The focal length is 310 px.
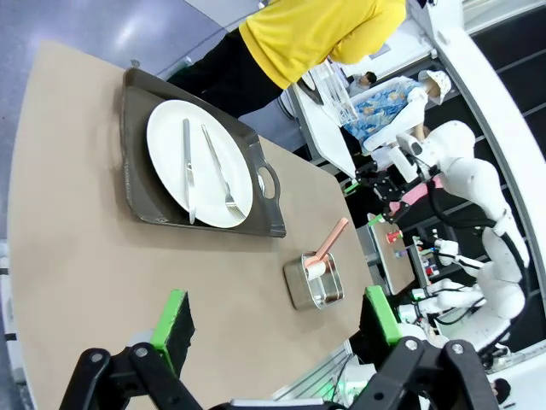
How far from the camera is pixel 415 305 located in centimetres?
192.9

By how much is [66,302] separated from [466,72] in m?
5.298

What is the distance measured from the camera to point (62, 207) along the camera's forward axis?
306mm

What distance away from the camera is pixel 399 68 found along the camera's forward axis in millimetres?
4649

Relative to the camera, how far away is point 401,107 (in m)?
2.060

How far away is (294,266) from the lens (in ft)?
2.087

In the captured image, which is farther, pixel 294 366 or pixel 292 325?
pixel 292 325

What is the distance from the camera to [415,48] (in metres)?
4.458

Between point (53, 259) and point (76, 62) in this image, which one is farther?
point (76, 62)

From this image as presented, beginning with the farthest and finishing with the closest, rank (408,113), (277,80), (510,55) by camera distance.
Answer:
1. (510,55)
2. (408,113)
3. (277,80)

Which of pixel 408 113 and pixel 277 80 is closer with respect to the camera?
pixel 277 80

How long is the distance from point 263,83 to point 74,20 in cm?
134.6

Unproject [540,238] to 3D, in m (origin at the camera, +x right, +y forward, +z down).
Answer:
(3.659, 3.077, 0.394)

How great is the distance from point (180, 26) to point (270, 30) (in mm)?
1849

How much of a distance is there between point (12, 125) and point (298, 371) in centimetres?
135.8

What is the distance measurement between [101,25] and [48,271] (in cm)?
194.3

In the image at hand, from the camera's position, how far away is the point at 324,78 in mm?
1926

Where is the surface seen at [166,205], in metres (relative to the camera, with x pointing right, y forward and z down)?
(-0.161, 0.452, -0.007)

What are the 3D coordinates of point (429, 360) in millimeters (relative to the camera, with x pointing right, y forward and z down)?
(55, 90, 53)

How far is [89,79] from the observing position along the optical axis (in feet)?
1.304

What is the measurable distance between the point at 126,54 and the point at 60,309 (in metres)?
1.894

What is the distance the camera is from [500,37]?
11.369 feet

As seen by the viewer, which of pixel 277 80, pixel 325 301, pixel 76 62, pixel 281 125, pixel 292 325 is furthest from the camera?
pixel 281 125
